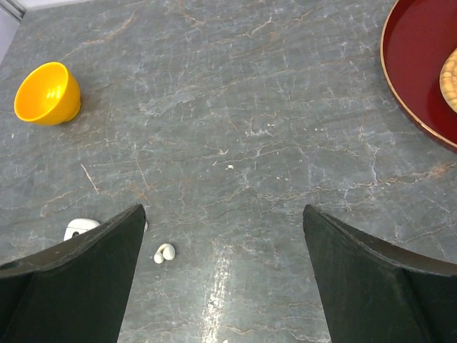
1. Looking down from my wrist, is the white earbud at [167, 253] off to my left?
Yes
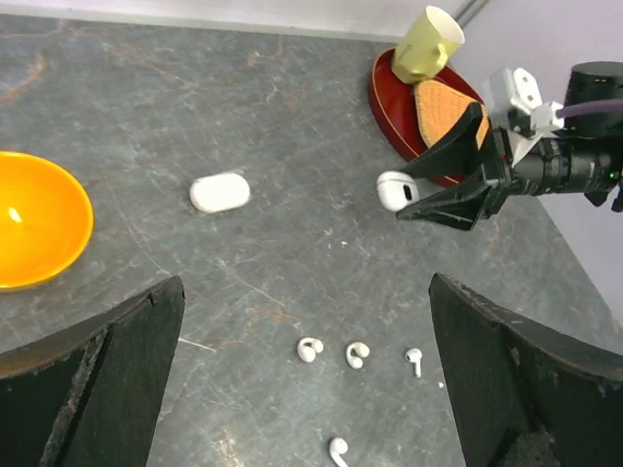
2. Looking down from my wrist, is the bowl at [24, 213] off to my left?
Yes
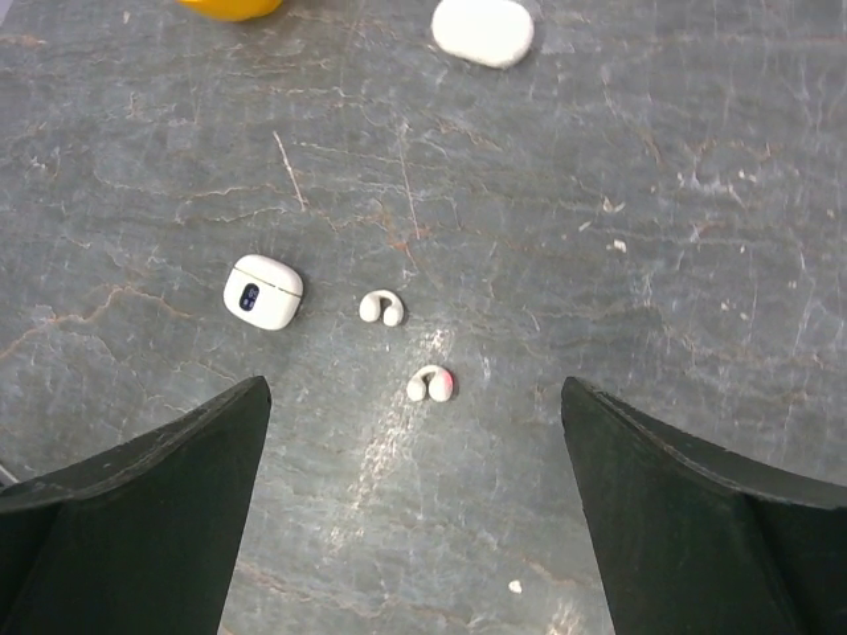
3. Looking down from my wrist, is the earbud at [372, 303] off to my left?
Yes
